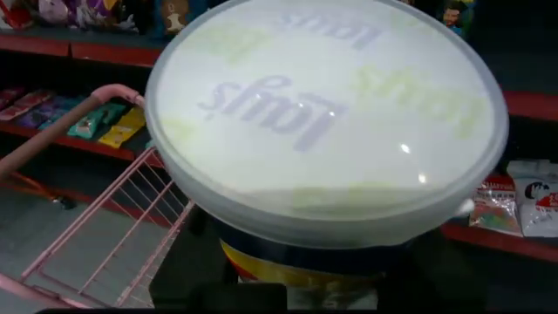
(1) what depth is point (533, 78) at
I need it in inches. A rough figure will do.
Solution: 19 inches
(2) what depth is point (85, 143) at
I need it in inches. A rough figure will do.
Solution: 42 inches
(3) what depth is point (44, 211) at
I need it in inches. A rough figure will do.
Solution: 59 inches
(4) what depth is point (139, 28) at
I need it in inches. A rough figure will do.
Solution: 29 inches
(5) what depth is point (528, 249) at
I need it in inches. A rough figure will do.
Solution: 28 inches
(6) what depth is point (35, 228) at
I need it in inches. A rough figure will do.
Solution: 57 inches
